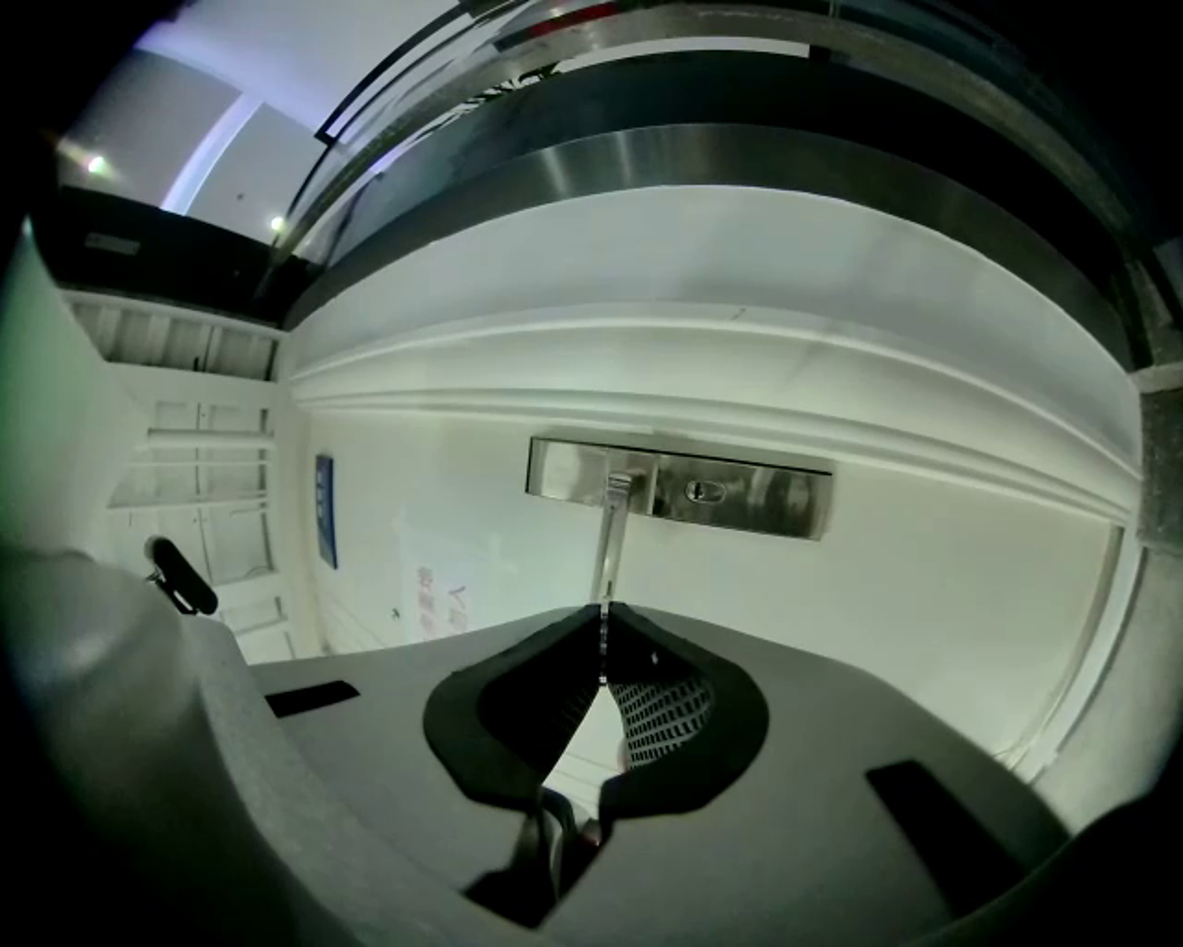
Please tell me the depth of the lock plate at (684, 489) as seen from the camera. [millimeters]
268 millimeters
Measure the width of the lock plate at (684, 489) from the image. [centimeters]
7 centimeters
